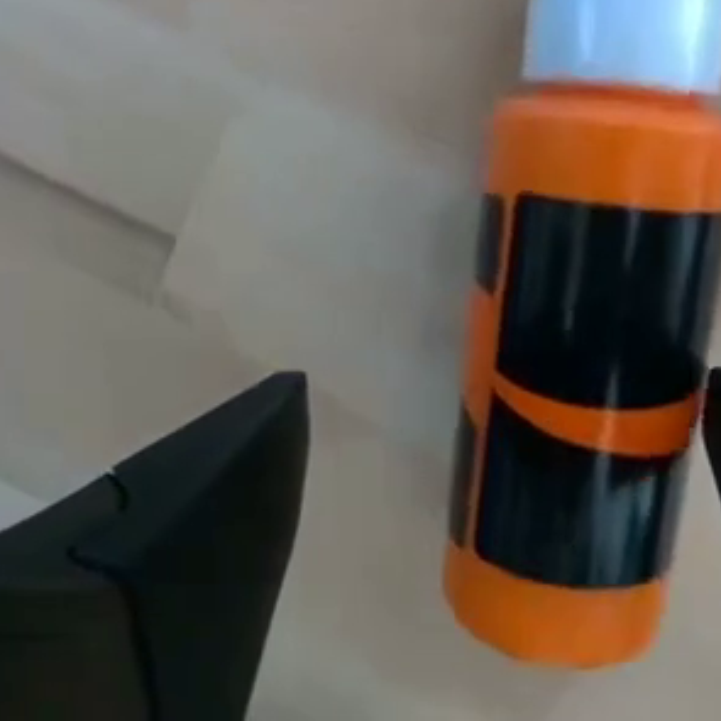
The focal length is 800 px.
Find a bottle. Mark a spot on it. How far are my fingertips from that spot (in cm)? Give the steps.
Where the fingertips would meet: pixel (528, 409), depth ≈ 10.9 cm
Bottle: pixel (614, 150), depth ≈ 9.6 cm
Ahead = object depth - fingertip depth = 9.6 - 10.9 = -1.3 cm
Right of the fingertips ≈ 0.9 cm
Down from the fingertips ≈ -3.3 cm
Distance = sqrt(ahead^2 + right^2 + down^2) = sqrt((-1.3)^2 + 0.9^2 + (-3.3)^2) = 3.7 cm
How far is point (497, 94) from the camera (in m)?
0.126
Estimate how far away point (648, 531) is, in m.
0.106
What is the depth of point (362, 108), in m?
0.128
